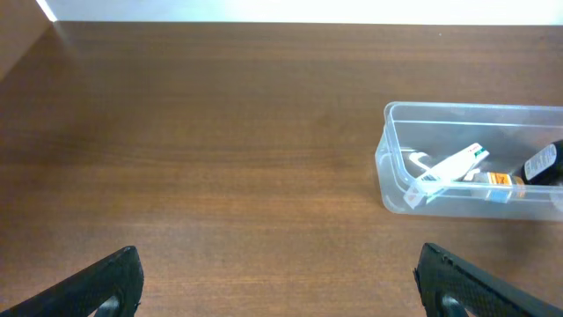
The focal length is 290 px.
the container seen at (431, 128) left/right of gripper: right
forward distance from the fingertips along the tool axis to the container: 33.1 cm
